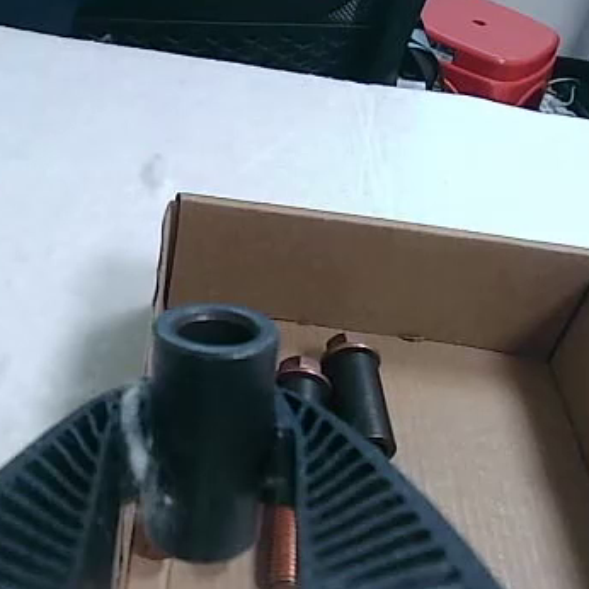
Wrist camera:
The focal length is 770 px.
(1) Guess the length of the dark sleeve.
A. 2.4 cm B. 4.1 cm
Solution: B.
(2) Verify: width of the dark sleeve > 5 cm?
A. Yes B. No
Solution: B.
(3) How much distance separates the camera from the dark sleeve?
A. 11.2 cm B. 30.2 cm C. 18.4 cm D. 49.5 cm
Solution: A.
